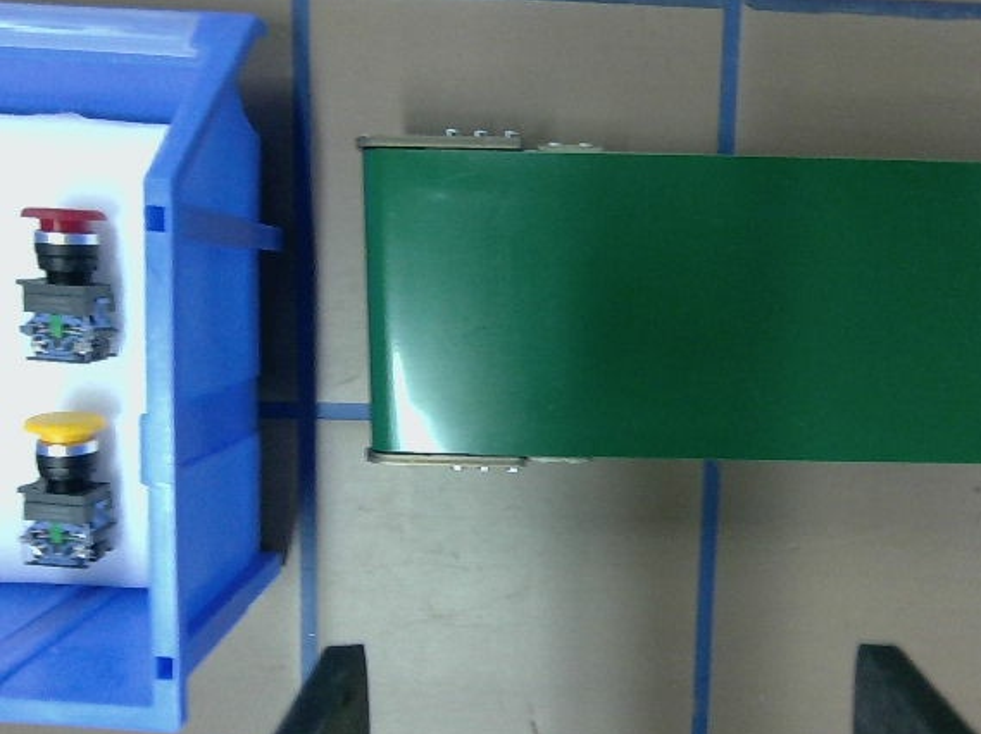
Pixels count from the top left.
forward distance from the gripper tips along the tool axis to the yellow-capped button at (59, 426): 24.8 cm.
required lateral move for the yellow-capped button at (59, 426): Left.
